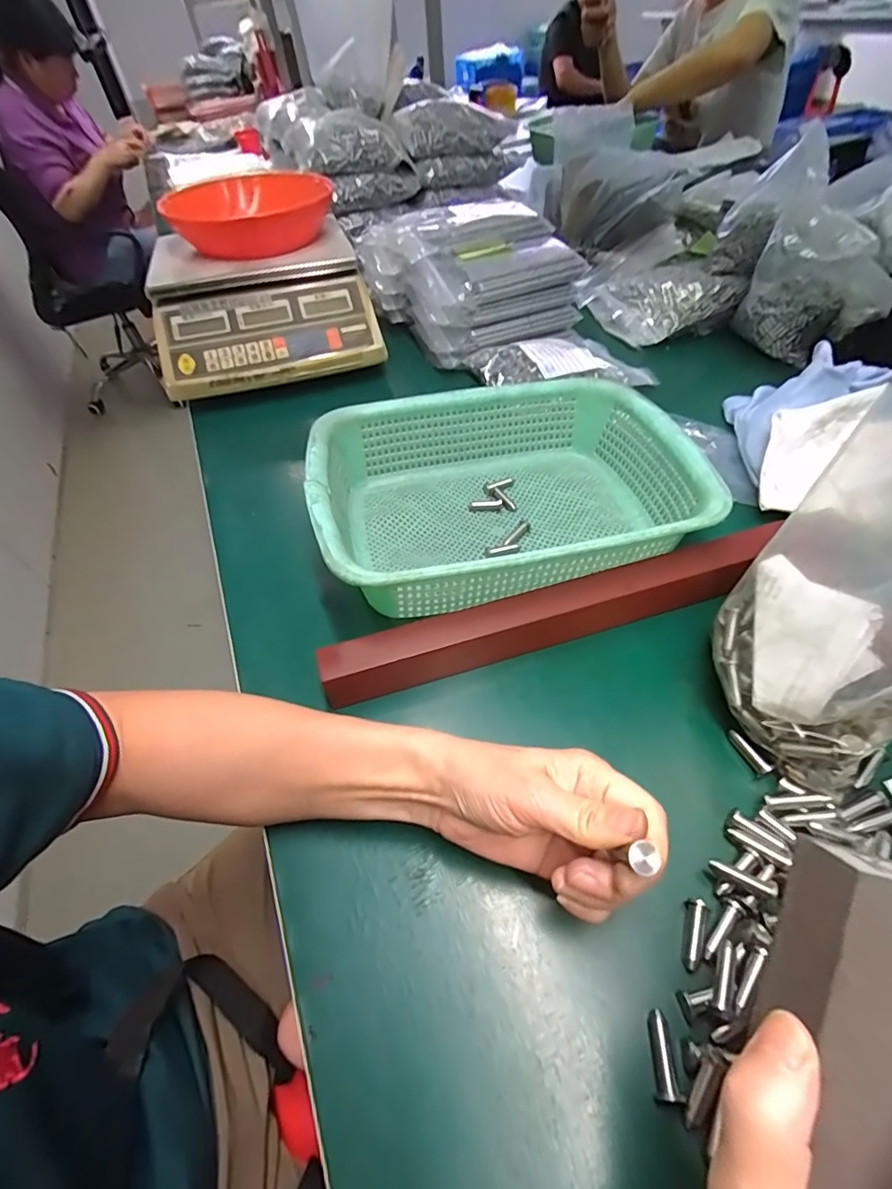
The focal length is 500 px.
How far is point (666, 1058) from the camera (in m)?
0.21
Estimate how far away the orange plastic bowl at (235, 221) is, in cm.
69.0
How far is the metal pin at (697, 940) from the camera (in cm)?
24.8
